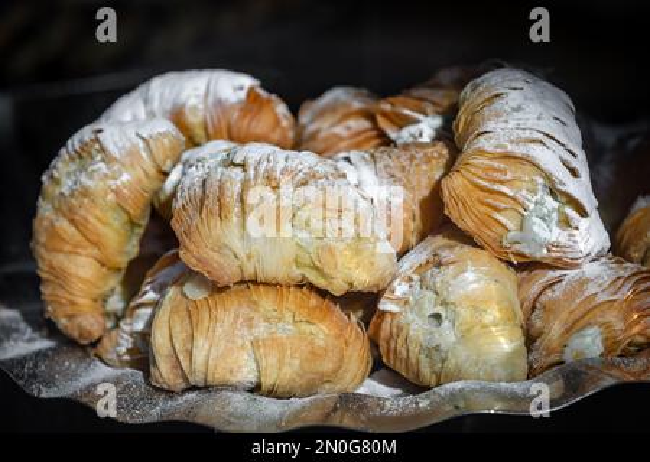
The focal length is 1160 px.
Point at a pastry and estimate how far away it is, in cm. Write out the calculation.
Pixel: (279, 221)
Opposite edges: (178, 195), (395, 253)
Size in the image = √((395 - 178)² + (253 - 195)²) = 225 px
True size ≈ 8.7 cm
Depth = focal length · true size / size in the image = 1160 · 8.7 / 225 = 44.9 cm
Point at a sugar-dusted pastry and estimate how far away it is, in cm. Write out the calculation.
Pixel: (98, 218)
Opposite edges: (61, 328), (130, 123)
Size in the image = √((130 - 61)² + (328 - 123)²) = 216 px
True size ≈ 9.6 cm
Depth = focal length · true size / size in the image = 1160 · 9.6 / 216 = 51.6 cm
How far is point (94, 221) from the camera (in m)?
0.510
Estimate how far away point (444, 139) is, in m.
0.513
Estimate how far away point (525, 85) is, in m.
0.489
